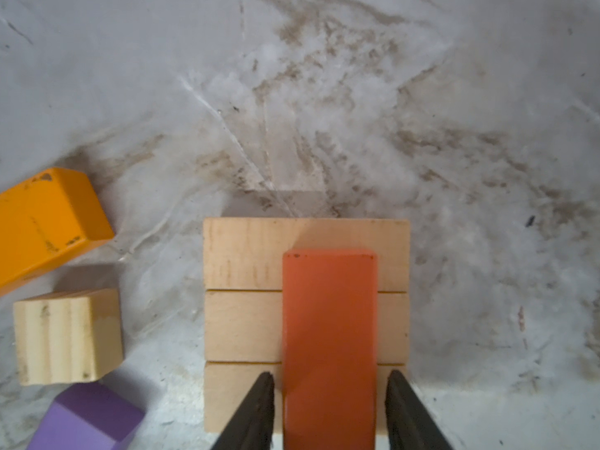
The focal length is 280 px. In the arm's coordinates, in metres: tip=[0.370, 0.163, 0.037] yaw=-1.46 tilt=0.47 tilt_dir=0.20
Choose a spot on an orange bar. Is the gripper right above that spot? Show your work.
Orange bar: pixel (330, 279)
Spot straight below the gripper: (327, 387)
Offset right in the picture ~ 0.001 m
Offset up in the picture ~ 0.036 m
Picture right, in the arm's axes = (cos(yaw), sin(yaw)) = (cos(-1.46), sin(-1.46)) = (0.111, -0.994)
Picture up, in the arm's axes = (-sin(yaw), cos(yaw)) = (0.994, 0.111)
Move = offset right * picture right + offset up * picture up = 0.001 * (0.111, -0.994) + 0.036 * (0.994, 0.111) = (0.036, 0.003) m
Goal = tip + move = (0.370, 0.163) + (0.036, 0.003) = (0.406, 0.166) m
Distance to move = sqrt(0.036**2 + 0.003**2) = 0.036 m
Lined up (within 0.02 m)? 0.036 >= 0.02, so no
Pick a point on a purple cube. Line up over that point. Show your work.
Purple cube: pixel (86, 432)
Spot straight below the gripper: (327, 387)
Offset right in the picture ~ -0.090 m
Offset up in the picture ~ -0.020 m
Picture right, in the arm's axes = (cos(yaw), sin(yaw)) = (cos(-1.46), sin(-1.46)) = (0.111, -0.994)
Picture up, in the arm's axes = (-sin(yaw), cos(yaw)) = (0.994, 0.111)
Move = offset right * picture right + offset up * picture up = -0.090 * (0.111, -0.994) + (-0.020) * (0.994, 0.111) = (-0.030, 0.087) m
Goal = tip + move = (0.370, 0.163) + (-0.030, 0.087) = (0.340, 0.250) m
Distance to move = sqrt((-0.030)**2 + 0.087**2) = 0.092 m
Lined up to begin with (within 0.02 m)? 0.092 >= 0.02, so no
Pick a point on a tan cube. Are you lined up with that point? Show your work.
Tan cube: pixel (69, 339)
Spot straight below the gripper: (327, 387)
Offset right in the picture ~ -0.095 m
Offset up in the picture ~ 0.013 m
Picture right, in the arm's axes = (cos(yaw), sin(yaw)) = (cos(-1.46), sin(-1.46)) = (0.111, -0.994)
Picture up, in the arm's axes = (-sin(yaw), cos(yaw)) = (0.994, 0.111)
Move = offset right * picture right + offset up * picture up = -0.095 * (0.111, -0.994) + 0.013 * (0.994, 0.111) = (0.002, 0.096) m
Goal = tip + move = (0.370, 0.163) + (0.002, 0.096) = (0.372, 0.259) m
Distance to move = sqrt(0.002**2 + 0.096**2) = 0.096 m
Lined up (within 0.02 m)? 0.096 >= 0.02, so no
